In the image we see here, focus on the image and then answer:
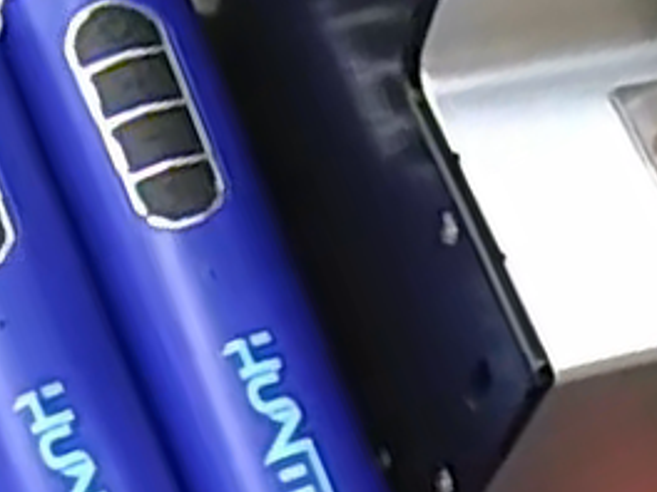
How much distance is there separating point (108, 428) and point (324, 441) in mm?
37

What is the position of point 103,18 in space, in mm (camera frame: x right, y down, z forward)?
(-43, -43, 310)

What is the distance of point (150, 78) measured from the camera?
1.005ft

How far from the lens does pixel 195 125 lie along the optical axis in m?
0.303

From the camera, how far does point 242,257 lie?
29.3 centimetres

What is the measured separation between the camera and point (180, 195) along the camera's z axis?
294 millimetres

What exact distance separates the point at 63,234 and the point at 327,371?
55mm

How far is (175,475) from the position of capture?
277 mm

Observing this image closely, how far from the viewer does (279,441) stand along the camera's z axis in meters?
0.271

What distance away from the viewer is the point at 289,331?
0.934 feet

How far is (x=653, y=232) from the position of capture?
0.258 meters

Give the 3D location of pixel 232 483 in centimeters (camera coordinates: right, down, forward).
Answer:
(-1.6, 4.0, 27.6)

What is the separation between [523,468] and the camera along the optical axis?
1.011 ft

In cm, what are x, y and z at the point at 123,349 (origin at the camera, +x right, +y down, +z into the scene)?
(-3.6, 1.8, 28.9)
